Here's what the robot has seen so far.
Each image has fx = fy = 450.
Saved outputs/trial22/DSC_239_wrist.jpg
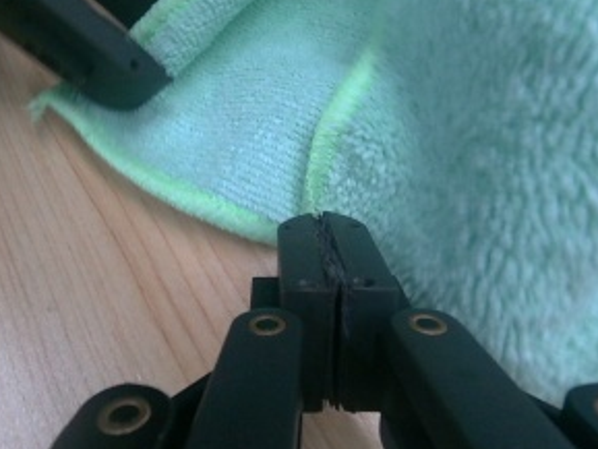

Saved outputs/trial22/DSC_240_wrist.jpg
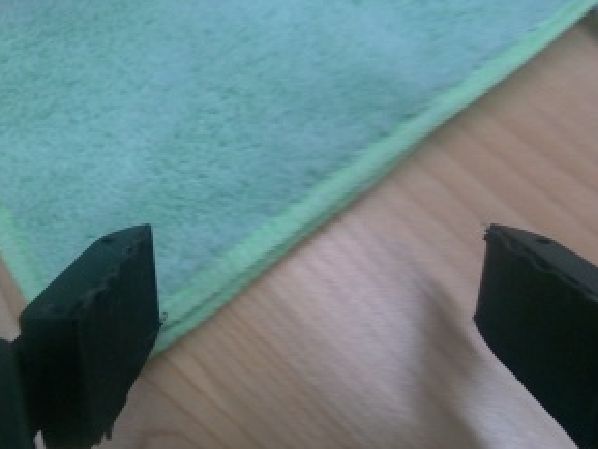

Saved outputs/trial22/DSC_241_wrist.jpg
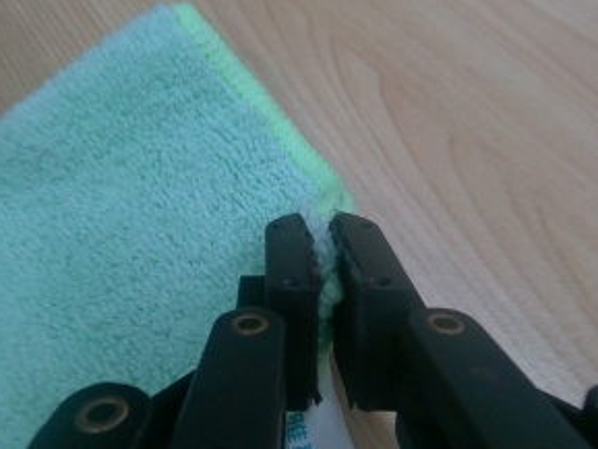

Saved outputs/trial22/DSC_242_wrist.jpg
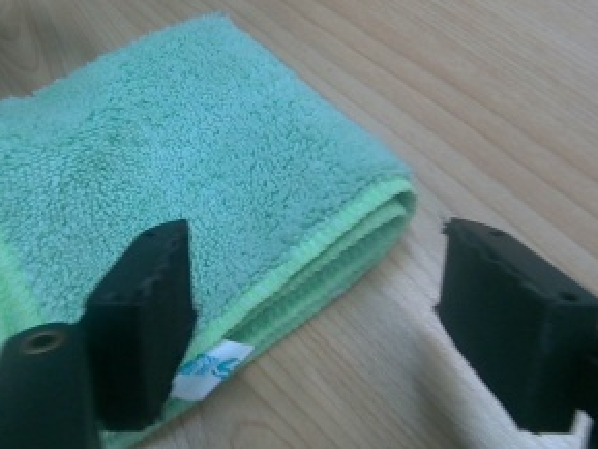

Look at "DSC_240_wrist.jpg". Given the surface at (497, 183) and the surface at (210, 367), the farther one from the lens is the surface at (497, 183).
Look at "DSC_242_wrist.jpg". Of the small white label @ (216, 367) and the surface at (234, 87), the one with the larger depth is the surface at (234, 87).
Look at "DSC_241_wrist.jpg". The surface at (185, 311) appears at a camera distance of 3.8 inches.
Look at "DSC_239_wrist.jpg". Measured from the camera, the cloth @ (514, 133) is 3.2 inches away.
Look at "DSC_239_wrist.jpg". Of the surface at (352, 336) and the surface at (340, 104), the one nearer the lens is the surface at (352, 336).
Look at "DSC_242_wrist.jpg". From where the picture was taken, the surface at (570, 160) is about 5.9 inches away.
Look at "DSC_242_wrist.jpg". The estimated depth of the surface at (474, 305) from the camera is 3.4 inches.
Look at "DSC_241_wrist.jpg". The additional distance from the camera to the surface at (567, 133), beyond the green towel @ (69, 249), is 1.2 inches.
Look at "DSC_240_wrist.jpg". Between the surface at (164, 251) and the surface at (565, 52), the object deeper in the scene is the surface at (565, 52).
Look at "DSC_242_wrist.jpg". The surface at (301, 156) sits 5.5 inches from the camera.
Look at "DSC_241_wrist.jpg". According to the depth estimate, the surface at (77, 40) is 6.4 inches from the camera.
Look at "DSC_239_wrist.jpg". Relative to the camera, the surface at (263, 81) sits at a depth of 5.4 inches.
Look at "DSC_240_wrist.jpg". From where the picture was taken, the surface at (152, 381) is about 4.3 inches away.
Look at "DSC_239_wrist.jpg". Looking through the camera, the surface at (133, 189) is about 5.0 inches away.
